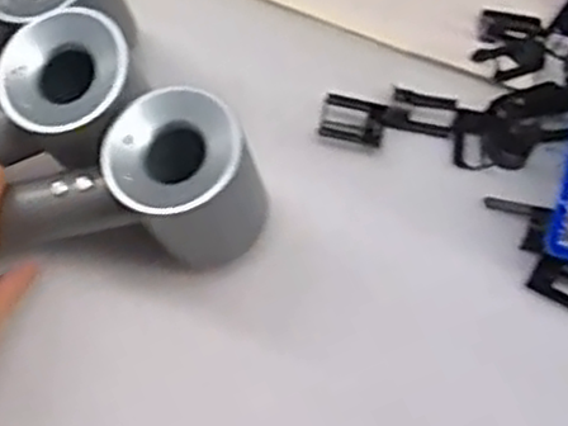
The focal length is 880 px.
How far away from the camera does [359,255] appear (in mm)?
582

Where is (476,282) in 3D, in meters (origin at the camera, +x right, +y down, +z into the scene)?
(0.120, 0.046, 0.574)

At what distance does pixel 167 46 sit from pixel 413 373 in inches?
10.94

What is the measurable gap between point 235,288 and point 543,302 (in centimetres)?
19.2

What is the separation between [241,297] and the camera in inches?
21.99

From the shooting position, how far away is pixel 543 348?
1.828 feet

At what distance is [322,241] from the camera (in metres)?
0.581

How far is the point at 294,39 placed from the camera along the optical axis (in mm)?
635

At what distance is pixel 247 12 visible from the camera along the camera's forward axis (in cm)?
64.6

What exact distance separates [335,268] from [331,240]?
1.9 centimetres

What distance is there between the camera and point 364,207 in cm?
59.2

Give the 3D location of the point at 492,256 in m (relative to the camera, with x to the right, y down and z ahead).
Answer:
(0.131, 0.030, 0.581)

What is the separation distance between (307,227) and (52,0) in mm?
213

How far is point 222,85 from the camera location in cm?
60.2

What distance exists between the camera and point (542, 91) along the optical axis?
643 millimetres

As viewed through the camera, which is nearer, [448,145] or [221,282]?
[221,282]

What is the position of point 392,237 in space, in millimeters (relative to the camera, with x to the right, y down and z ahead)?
(69, 18, 588)

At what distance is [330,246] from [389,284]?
1.79 inches

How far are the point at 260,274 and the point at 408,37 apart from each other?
0.738 feet
